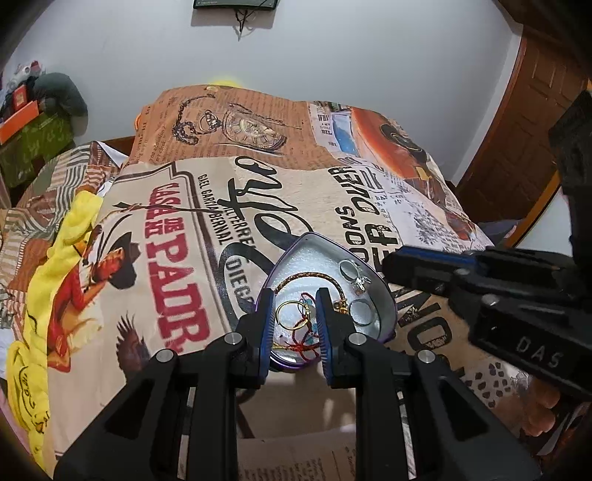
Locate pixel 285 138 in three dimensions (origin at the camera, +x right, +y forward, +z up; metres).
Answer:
(-0.022, 0.414, 0.196)

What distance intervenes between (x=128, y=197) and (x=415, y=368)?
31.8cm

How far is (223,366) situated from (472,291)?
0.097 m

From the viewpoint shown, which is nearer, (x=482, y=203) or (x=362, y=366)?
(x=362, y=366)

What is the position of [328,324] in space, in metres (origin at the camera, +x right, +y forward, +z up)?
(0.013, 0.088, -0.035)

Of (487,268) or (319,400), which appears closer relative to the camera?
(487,268)

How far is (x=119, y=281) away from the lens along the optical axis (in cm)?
13.9

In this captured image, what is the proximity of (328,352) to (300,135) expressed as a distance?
1.665 feet

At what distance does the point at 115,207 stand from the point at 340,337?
26.9 centimetres

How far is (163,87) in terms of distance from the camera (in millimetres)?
862

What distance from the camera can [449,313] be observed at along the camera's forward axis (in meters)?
0.158

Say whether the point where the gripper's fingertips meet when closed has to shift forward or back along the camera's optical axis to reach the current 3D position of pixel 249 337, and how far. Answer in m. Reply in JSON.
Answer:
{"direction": "back", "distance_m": 0.049}

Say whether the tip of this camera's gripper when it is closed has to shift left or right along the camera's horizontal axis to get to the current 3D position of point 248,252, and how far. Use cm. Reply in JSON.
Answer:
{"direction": "left", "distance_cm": 4.0}

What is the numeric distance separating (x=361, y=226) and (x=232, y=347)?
7.75 inches

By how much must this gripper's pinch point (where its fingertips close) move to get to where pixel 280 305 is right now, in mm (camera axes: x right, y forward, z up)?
(-10, 14, -9)

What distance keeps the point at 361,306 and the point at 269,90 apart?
4.104ft

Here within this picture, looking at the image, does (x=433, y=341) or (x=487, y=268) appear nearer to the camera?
(x=487, y=268)

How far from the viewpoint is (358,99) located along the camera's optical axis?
116.8 cm

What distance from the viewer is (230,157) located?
1.001 ft

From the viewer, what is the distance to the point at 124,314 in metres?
0.127

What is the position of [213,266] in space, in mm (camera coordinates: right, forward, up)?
(-67, 173, -22)

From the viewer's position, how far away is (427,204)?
342 millimetres

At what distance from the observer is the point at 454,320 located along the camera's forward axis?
0.505 ft

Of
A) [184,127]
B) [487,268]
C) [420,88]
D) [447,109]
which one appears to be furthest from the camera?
[447,109]

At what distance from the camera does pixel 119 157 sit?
53.6 cm

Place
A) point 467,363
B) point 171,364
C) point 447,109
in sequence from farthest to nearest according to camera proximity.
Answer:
point 447,109, point 467,363, point 171,364

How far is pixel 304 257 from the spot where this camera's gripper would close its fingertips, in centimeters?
4.2
